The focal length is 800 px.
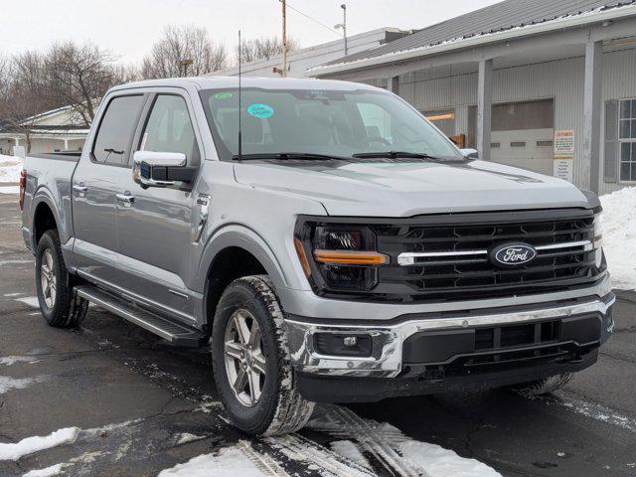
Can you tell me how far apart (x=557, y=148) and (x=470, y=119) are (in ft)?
9.88

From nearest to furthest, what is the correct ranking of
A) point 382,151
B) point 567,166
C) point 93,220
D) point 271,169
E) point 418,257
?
point 418,257 → point 271,169 → point 382,151 → point 93,220 → point 567,166

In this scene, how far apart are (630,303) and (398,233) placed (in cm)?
500

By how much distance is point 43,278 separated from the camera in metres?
7.12

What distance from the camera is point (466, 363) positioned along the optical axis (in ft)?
11.9

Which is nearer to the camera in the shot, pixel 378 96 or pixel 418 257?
pixel 418 257

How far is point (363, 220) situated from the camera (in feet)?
11.7

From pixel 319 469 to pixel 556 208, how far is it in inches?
65.9

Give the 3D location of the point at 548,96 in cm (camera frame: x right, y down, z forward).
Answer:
(538, -331, 1878)

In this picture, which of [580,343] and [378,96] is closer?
[580,343]

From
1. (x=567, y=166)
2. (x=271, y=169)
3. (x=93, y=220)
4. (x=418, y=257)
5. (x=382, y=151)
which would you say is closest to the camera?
(x=418, y=257)

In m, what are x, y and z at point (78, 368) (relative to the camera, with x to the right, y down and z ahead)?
(-1.67, 0.90, 5.59)

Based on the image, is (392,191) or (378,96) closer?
(392,191)

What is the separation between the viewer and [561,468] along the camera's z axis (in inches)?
148

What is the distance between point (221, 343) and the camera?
430 cm

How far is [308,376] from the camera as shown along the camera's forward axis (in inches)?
143

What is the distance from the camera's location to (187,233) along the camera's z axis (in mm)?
4594

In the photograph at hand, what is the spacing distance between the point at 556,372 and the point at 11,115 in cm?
6937

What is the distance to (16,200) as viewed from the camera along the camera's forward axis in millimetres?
26203

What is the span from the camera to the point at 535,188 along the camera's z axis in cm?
391

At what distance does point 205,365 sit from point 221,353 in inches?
54.8

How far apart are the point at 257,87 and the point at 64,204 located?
221 centimetres

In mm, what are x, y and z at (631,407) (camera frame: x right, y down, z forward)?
(1828, 988, 4680)
